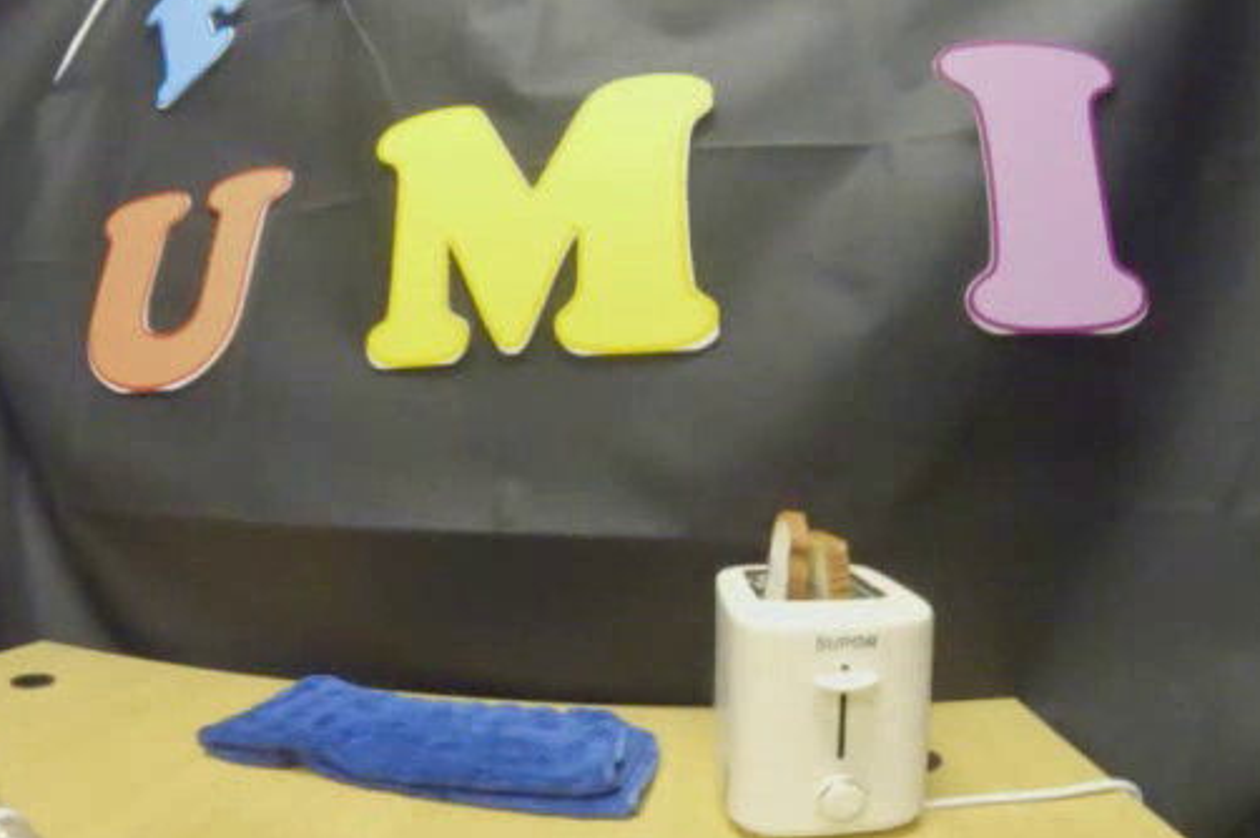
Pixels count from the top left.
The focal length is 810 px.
Suppose a robot must pull the toaster, not push it, so it lines up with the image centre. Which side of the toaster should the gripper hold, left or right?
Answer: Left.
To bring the toaster to the middle of the view, should the viewport pan left or right?
Answer: Right.
